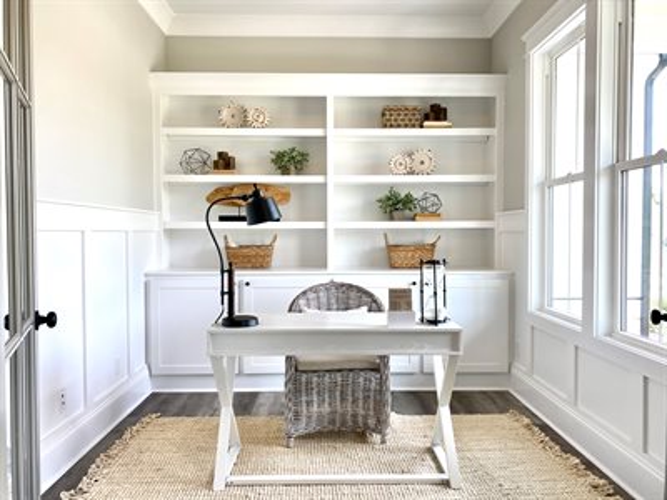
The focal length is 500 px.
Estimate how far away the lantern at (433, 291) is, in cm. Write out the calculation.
Opposite edges: (432, 259), (433, 324)
Actual span ≈ 33.5 cm
Span in the image = √((433 - 432)² + (324 - 259)²) = 65 px
Depth = focal length × actual span / span in the image = 500 × 33.5 / 65 = 257.7 cm
